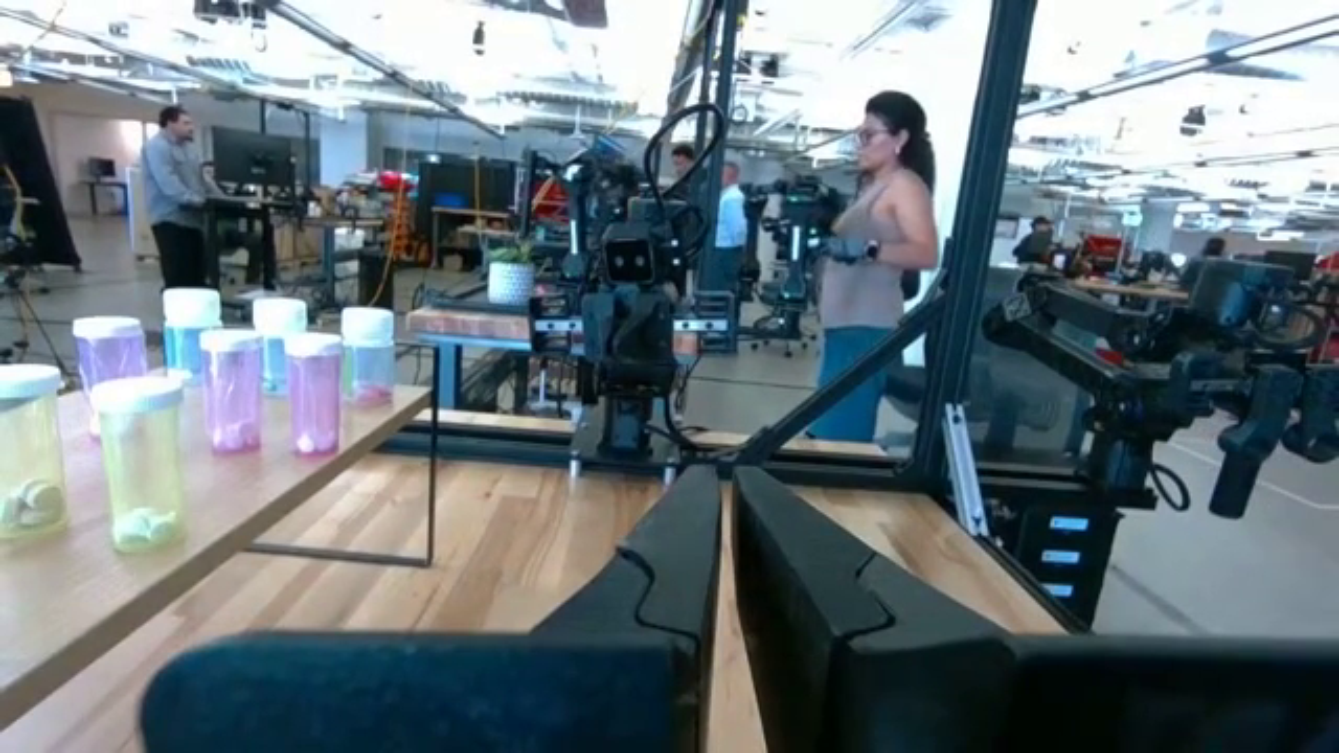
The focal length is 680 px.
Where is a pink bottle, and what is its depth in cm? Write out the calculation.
Position in the image: (314, 348)
Edge pixels: (313, 333), (313, 452)
Apparent size = 452 − 333 = 119 px
Physical size ≈ 6.2 cm
Distance = focal length × physical size / apparent size = 680 × 6.2 / 119 = 35.4 cm
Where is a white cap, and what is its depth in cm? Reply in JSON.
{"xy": [141, 394], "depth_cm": 23.8}
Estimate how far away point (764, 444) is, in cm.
77.4
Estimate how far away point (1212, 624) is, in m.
2.135
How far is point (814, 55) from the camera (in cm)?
423.3
